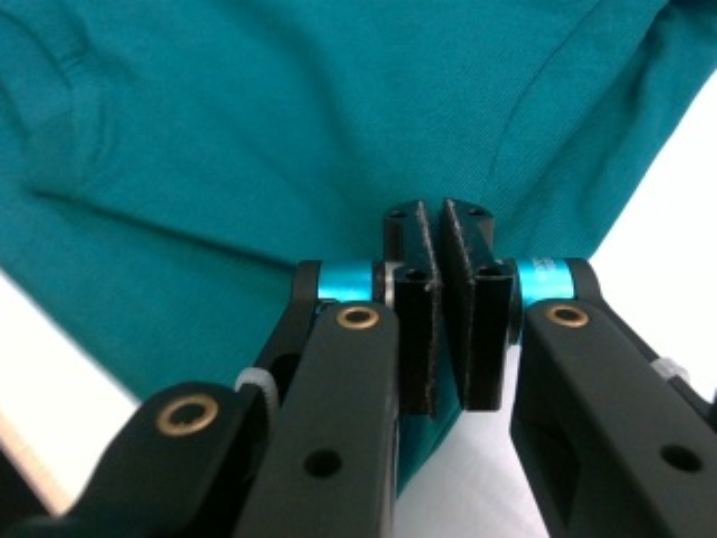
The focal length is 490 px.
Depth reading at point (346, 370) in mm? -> approx. 63mm
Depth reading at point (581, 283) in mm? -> approx. 85mm
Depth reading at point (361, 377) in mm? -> approx. 62mm
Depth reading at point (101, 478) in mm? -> approx. 51mm
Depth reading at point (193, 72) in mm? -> approx. 174mm
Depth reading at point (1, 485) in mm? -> approx. 254mm
